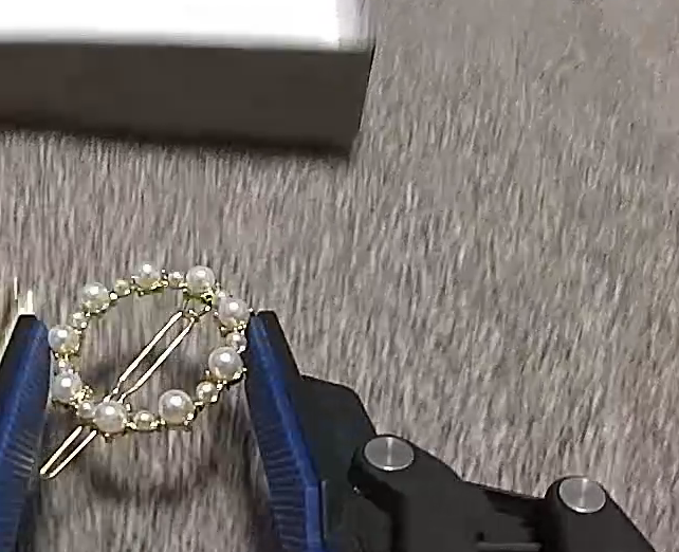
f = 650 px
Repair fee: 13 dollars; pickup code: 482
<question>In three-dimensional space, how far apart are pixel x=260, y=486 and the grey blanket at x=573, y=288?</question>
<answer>About 10.7 cm</answer>
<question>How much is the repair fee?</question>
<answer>The repair fee is 13 dollars.</answer>
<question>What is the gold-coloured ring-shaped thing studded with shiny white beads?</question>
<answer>A pearl hair clip</answer>
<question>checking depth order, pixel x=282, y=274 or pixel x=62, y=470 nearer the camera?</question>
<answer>Pixel x=62, y=470</answer>
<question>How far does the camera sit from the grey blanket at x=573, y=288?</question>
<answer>About 18.4 cm</answer>
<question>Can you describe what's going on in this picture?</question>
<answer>A gripper with blue-padded black fingers is positioned around a round, pearl-studded hair clip. Below is a grey, fuzzy-looking surface, and a box-like object with a bright white top and dark side sits at the upper left.</answer>
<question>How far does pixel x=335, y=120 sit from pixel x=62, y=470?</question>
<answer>About 13.3 cm</answer>
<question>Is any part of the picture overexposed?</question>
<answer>Yes, the white area at top left</answer>
